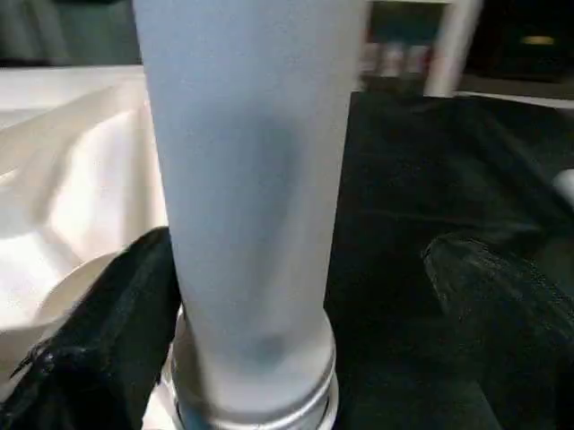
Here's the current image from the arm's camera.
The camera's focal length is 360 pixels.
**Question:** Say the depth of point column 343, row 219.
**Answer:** 29.1 cm

